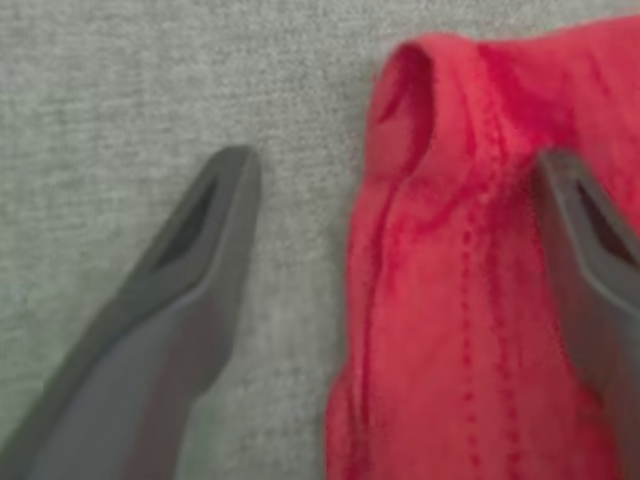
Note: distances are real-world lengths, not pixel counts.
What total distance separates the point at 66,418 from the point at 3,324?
3.1 centimetres

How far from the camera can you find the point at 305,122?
4.06 inches

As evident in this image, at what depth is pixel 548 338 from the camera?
9.3cm

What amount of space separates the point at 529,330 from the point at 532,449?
14mm

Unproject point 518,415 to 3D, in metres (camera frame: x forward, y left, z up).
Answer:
(0.090, -0.024, -0.021)

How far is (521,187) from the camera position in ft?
0.328

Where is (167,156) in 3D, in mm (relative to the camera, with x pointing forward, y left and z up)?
(101, 21, 11)

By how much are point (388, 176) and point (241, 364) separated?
0.031 meters

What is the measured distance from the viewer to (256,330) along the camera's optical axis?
9.6 cm

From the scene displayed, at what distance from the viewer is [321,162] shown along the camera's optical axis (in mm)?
102

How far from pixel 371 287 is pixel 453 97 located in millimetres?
28

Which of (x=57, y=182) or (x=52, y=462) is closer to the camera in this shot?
(x=52, y=462)

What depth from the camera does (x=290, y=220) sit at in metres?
0.100

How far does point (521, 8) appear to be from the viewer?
11.0 cm

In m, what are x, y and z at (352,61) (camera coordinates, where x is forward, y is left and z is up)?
(0.106, -0.005, 0.026)

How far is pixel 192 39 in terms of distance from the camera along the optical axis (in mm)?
105

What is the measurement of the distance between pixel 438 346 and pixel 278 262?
0.077 feet

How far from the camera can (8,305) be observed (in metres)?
0.096

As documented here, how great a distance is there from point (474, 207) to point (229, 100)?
0.038 m

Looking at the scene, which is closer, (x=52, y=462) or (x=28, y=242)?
(x=52, y=462)
